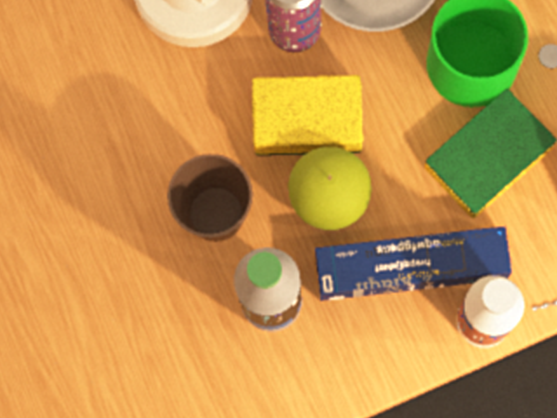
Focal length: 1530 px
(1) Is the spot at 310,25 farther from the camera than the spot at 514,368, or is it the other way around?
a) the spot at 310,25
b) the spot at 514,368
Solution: b) the spot at 514,368
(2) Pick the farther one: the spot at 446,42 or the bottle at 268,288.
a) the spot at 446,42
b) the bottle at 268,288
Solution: a) the spot at 446,42
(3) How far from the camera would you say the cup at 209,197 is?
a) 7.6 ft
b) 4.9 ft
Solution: b) 4.9 ft
